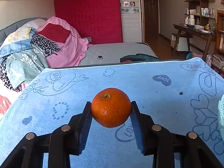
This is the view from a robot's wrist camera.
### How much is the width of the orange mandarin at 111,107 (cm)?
It measures about 3.6 centimeters.

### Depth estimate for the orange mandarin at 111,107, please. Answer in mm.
Estimated at 101 millimeters.

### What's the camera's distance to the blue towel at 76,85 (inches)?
Maybe 16.2 inches.

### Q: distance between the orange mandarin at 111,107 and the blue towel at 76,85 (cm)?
Roughly 33.4 centimeters in a straight line.

